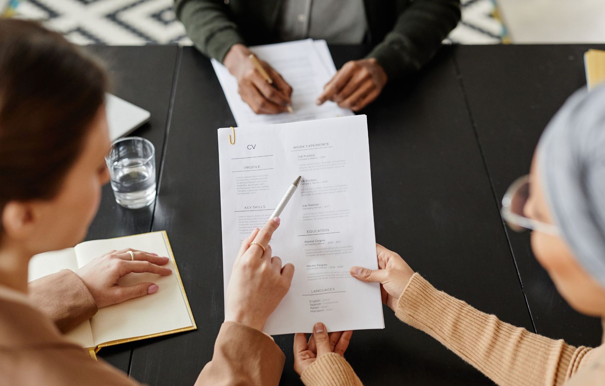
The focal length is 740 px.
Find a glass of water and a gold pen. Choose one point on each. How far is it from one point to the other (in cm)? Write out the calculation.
Glass of water: pixel (132, 171), depth ~ 118.8 cm
Gold pen: pixel (265, 75), depth ~ 130.0 cm
Difference in the image plane ~ 27.0 cm
Depth difference = 130.0 - 118.8 = 11.2 cm
Distance = sqrt(difference in the image plane**2 + depth difference**2) = sqrt(27.0**2 + 11.2**2) = 29.2 cm
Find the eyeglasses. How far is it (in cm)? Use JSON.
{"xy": [517, 207], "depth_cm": 80.6}
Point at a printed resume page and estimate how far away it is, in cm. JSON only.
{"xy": [307, 217], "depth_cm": 103.4}
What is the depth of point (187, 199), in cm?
117.1
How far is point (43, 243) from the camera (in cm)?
82.7
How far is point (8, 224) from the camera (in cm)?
77.4
